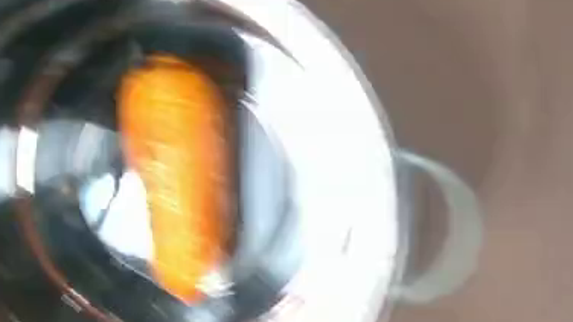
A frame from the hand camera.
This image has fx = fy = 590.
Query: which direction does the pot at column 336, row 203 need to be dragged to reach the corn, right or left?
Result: Left.
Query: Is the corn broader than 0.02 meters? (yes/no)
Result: Yes.
